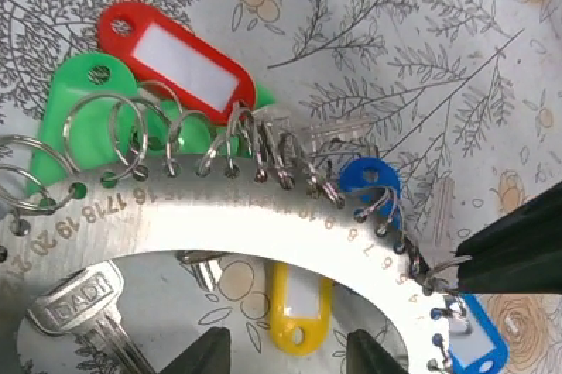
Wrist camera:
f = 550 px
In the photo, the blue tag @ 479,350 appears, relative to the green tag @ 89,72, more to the right.
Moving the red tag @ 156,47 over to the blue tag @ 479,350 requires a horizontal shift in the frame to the right.
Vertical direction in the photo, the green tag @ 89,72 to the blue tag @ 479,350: down.
